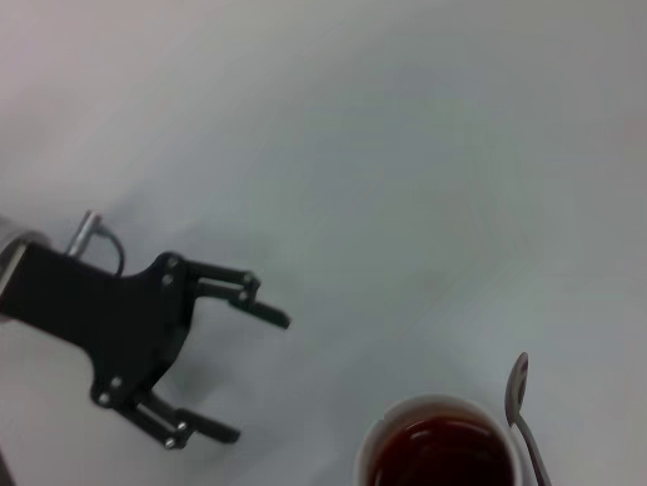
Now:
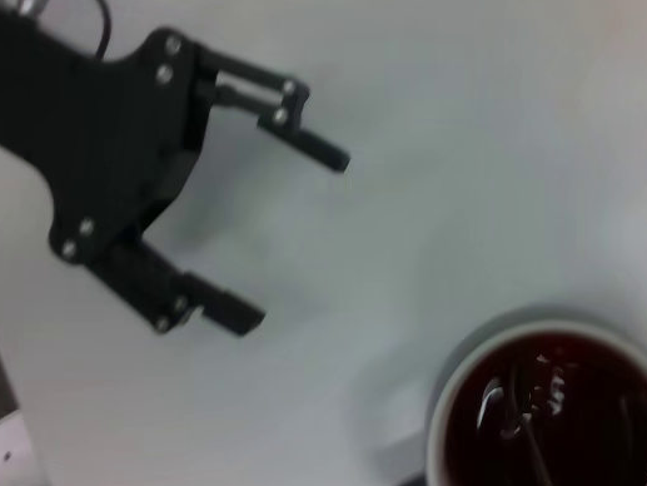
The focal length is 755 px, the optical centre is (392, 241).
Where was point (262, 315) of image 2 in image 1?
[238, 433]
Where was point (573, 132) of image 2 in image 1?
[435, 295]
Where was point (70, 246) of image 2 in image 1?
[105, 396]
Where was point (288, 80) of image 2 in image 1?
[246, 274]
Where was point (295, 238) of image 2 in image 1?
[255, 393]
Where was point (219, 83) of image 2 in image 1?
[201, 281]
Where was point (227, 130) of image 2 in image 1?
[200, 327]
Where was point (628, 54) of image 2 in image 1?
[462, 244]
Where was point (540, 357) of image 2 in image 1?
[431, 440]
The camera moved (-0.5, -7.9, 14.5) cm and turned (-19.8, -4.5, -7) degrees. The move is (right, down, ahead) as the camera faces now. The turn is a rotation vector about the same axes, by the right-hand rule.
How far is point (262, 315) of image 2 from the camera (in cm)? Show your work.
Match in image 1: (238, 433)
Lens distortion: small
Corrected for the turn = (238, 433) rotated by (19.8, 4.5, 7) degrees = (296, 152)
Parallax in y = 152 − 315 = -163 px
Pixels from centre = 152 − 241 = -89 px
Depth = (focal length × move down − pixels from centre × move ahead) / parallax = (755 × (-7.9) − (-89) × 14.5) / (-163) = (-5964.5 − (-1290.5)) / (-163) = -4674 / (-163) = 28.7 cm
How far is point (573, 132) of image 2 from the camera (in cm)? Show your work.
Match in image 1: (435, 295)
Lens distortion: small
Corrected for the turn = (435, 295) rotated by (19.8, 4.5, 7) degrees = (507, 38)
Parallax in y = 38 − 132 = -94 px
Pixels from centre = 38 − 241 = -203 px
Depth = (focal length × move down − pixels from centre × move ahead) / parallax = (755 × (-7.9) − (-203) × 14.5) / (-94) = (-5964.5 − (-2943.5)) / (-94) = -3021 / (-94) = 32.1 cm
